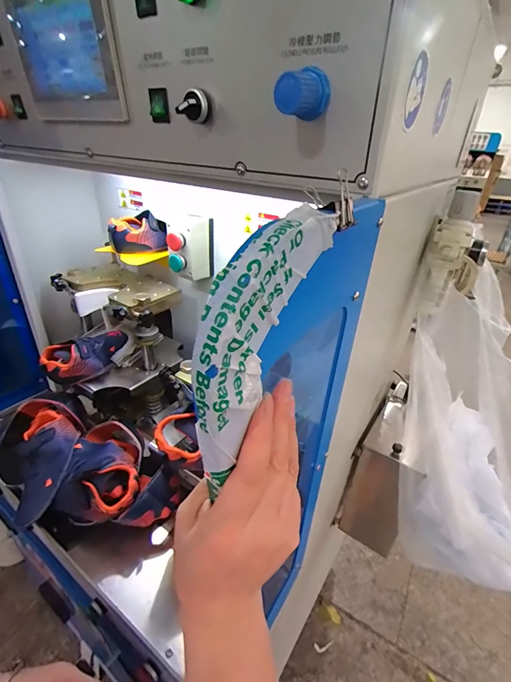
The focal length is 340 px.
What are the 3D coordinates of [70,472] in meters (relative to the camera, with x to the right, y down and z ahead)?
(-0.345, 0.246, 0.634)

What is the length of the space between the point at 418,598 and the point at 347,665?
14.45 inches

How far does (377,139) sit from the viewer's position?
26.8 cm

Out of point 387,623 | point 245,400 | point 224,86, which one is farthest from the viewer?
point 387,623

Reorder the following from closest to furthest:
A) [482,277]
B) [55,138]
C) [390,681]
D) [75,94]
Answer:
[75,94]
[55,138]
[482,277]
[390,681]

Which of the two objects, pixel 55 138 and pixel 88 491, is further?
pixel 88 491

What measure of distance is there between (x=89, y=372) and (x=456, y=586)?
154.5 centimetres

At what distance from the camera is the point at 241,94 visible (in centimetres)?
35.3

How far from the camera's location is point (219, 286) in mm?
164

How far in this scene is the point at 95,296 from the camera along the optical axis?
800 mm

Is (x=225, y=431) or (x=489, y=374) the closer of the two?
(x=225, y=431)

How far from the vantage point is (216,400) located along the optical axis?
172 millimetres

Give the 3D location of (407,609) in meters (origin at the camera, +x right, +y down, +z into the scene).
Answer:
(0.556, 0.983, 1.243)

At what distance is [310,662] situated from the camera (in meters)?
1.107

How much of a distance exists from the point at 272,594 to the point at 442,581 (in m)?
1.230

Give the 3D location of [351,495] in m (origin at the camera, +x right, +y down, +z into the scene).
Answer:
(0.241, 0.388, 0.853)

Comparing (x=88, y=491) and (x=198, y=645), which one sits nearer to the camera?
(x=198, y=645)

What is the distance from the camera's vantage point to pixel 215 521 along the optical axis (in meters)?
0.206

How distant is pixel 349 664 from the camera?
1.102 m

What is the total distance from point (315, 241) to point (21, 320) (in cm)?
102.3

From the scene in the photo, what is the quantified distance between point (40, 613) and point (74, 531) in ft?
2.949

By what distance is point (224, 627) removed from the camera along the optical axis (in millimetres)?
225

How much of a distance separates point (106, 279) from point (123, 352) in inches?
7.11
